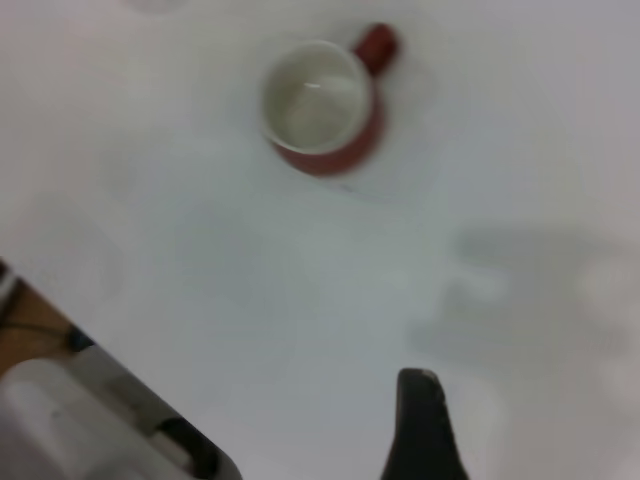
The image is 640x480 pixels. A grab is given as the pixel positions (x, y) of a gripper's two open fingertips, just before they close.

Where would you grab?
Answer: [[272, 152], [375, 78]]

